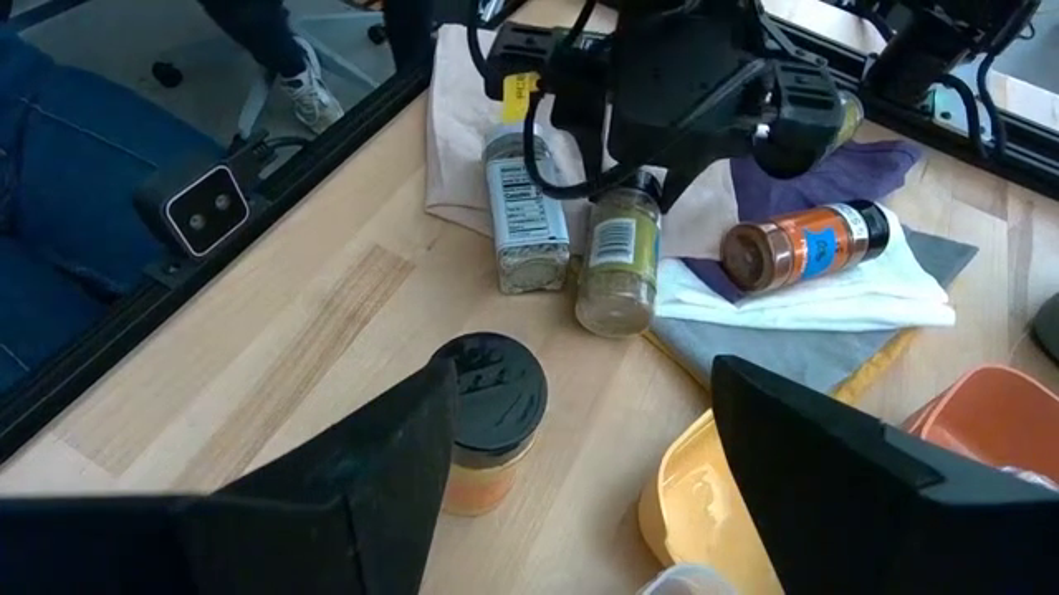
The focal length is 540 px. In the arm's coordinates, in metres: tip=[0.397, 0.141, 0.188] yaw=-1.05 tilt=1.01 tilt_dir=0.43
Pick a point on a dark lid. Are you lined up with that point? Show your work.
Dark lid: at (502, 399)
Where the gripper would land if lowered vertically: (492, 568)
Offset right in the image ~ -0.009 m
Offset up in the image ~ 0.033 m
Image right, in the arm's axes = (cos(yaw), sin(yaw)) = (cos(-1.05), sin(-1.05)) = (0.498, -0.867)
Image up, in the arm's axes = (-sin(yaw), cos(yaw)) = (0.867, 0.498)
Move = offset right * image right + offset up * image up = -0.009 * (0.498, -0.867) + 0.033 * (0.867, 0.498) = (0.024, 0.024) m
Goal = tip + move = (0.397, 0.141) + (0.024, 0.024) = (0.421, 0.165) m
Distance to move = sqrt(0.024**2 + 0.024**2) = 0.034 m
Lined up (within 0.02 m)? 0.034 >= 0.02, so no
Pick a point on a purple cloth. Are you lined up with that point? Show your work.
Purple cloth: at (862, 171)
Where the gripper would land if lowered vertically: (492, 568)
Offset right in the image ~ 0.273 m
Offset up in the image ~ 0.281 m
Image right, in the arm's axes = (cos(yaw), sin(yaw)) = (cos(-1.05), sin(-1.05)) = (0.498, -0.867)
Image up, in the arm's axes = (-sin(yaw), cos(yaw)) = (0.867, 0.498)
Move = offset right * image right + offset up * image up = 0.273 * (0.498, -0.867) + 0.281 * (0.867, 0.498) = (0.380, -0.097) m
Goal = tip + move = (0.397, 0.141) + (0.380, -0.097) = (0.777, 0.044) m
Distance to move = sqrt(0.380**2 + (-0.097)**2) = 0.392 m
Lined up (within 0.02 m)? 0.392 >= 0.02, so no
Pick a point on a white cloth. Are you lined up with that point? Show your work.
White cloth: at (881, 296)
Where the gripper would land if lowered vertically: (492, 568)
Offset right in the image ~ 0.243 m
Offset up in the image ~ 0.161 m
Image right, in the arm's axes = (cos(yaw), sin(yaw)) = (cos(-1.05), sin(-1.05)) = (0.498, -0.867)
Image up, in the arm's axes = (-sin(yaw), cos(yaw)) = (0.867, 0.498)
Move = offset right * image right + offset up * image up = 0.243 * (0.498, -0.867) + 0.161 * (0.867, 0.498) = (0.261, -0.131) m
Goal = tip + move = (0.397, 0.141) + (0.261, -0.131) = (0.658, 0.010) m
Distance to move = sqrt(0.261**2 + (-0.131)**2) = 0.292 m
Lined up (within 0.02 m)? 0.292 >= 0.02, so no
